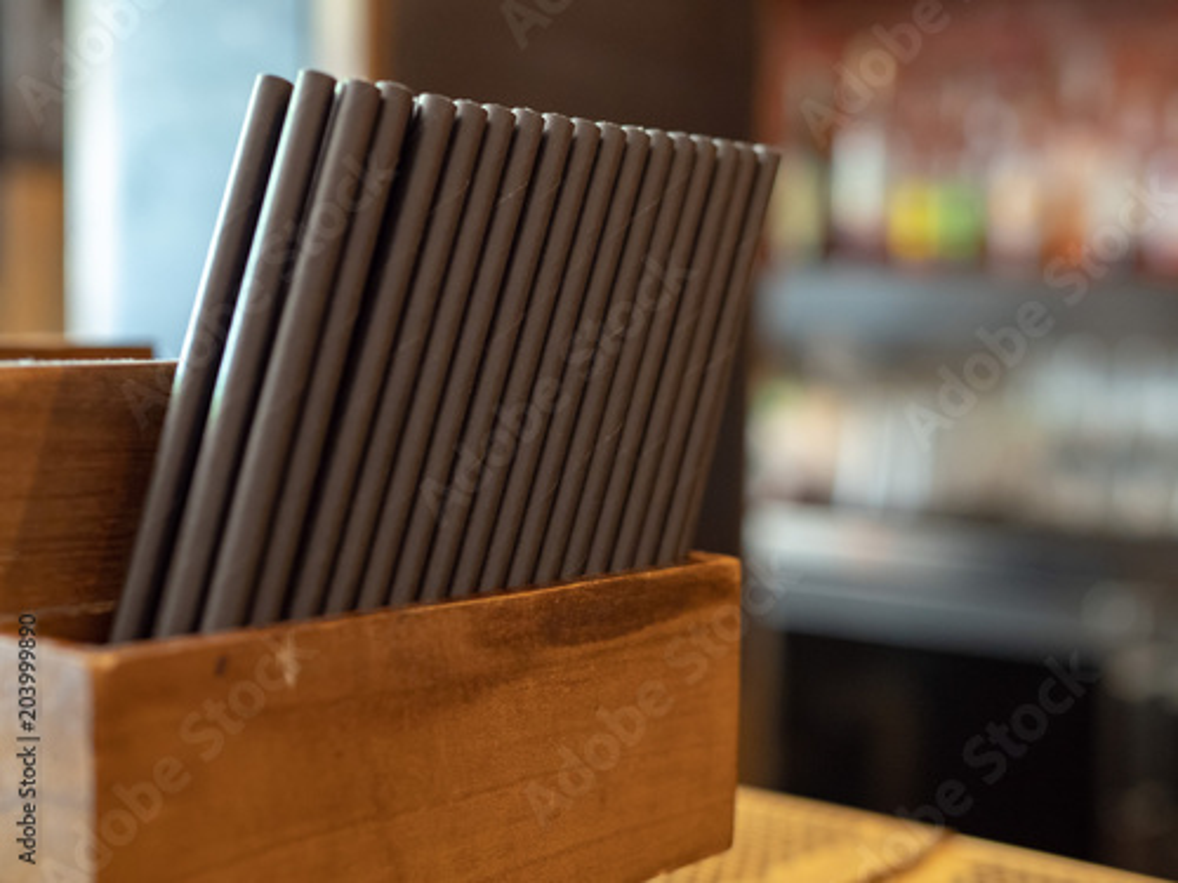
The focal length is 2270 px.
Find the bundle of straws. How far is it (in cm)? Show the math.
Location: (444, 359)
Edges: (118, 608), (773, 156)
Size in the image = sqrt((773 - 118)^2 + (608 - 156)^2) = 796 px
Real size ≈ 16.0 cm
Depth = focal length * real size / size in the image = 2270 * 16.0 / 796 = 45.6 cm
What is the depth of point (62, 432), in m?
0.451
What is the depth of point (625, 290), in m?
0.492
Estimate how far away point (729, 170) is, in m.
0.508
